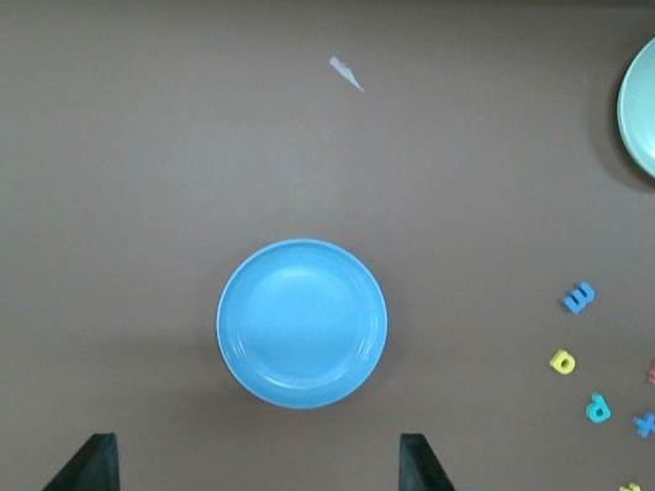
(1) how far r the fingers from the blue plate at (x=302, y=322)
Tell me briefly.
Solution: The separation between the fingertips and the blue plate at (x=302, y=322) measures 412 millimetres.
